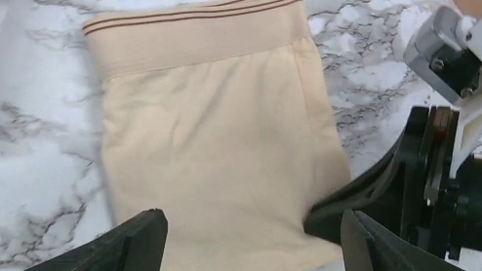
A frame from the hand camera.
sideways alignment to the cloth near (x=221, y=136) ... left by 2.7 centimeters
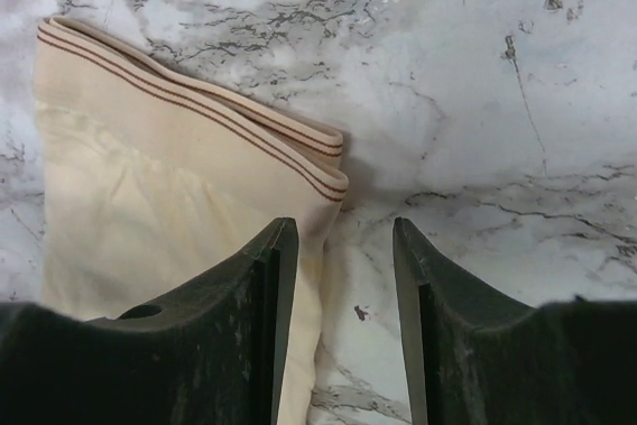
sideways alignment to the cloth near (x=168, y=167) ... left by 7.8 centimeters
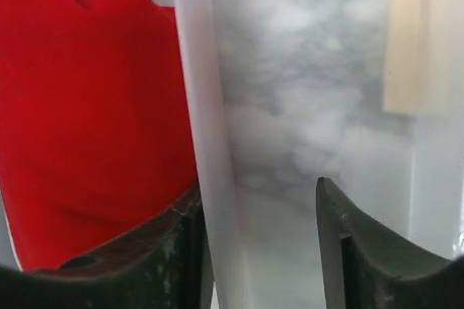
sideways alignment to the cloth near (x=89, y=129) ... left by 5.1 centimeters
